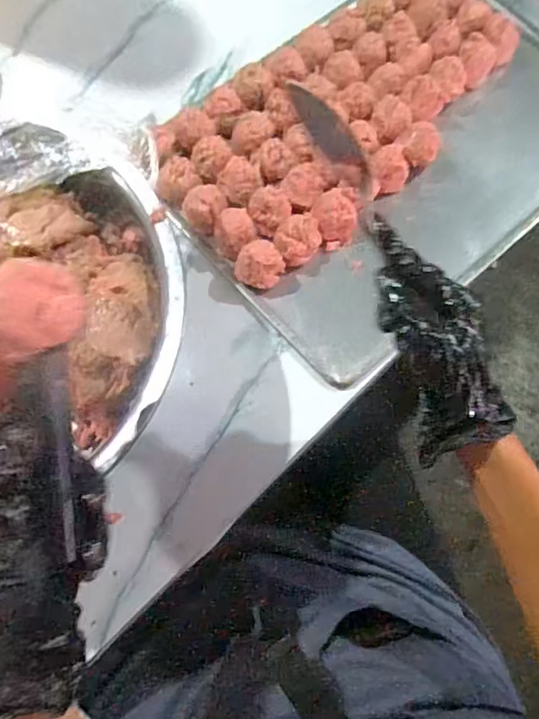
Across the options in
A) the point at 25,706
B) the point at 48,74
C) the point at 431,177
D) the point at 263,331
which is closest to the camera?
the point at 25,706

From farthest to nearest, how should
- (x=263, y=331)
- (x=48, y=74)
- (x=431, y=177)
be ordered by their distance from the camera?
(x=48, y=74) → (x=431, y=177) → (x=263, y=331)

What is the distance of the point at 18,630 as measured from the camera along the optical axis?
0.245 meters

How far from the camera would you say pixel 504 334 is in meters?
1.270

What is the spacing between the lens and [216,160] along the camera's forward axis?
21.34 inches

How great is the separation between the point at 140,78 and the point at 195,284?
0.824 ft

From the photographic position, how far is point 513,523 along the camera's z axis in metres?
0.311

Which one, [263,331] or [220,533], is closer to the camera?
[220,533]

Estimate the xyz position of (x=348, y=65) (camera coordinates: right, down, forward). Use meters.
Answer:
(0.084, -0.299, 0.585)

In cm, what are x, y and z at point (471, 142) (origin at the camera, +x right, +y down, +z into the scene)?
(21.5, -22.5, 57.5)

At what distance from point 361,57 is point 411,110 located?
0.081 m

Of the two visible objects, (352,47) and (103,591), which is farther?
(352,47)

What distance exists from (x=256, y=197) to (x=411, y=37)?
252 millimetres

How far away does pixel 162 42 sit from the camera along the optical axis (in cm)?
63.2

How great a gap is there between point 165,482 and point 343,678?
215 mm

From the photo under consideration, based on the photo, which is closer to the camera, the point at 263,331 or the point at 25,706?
the point at 25,706

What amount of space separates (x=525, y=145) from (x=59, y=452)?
55.1cm

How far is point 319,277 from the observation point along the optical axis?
51.7 cm

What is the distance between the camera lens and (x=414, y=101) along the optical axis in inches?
22.07

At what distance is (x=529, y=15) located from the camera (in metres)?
0.625

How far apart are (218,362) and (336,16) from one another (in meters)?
0.405

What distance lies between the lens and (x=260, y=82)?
57.3cm

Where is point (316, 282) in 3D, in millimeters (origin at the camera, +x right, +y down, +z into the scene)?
(46, -71, 515)
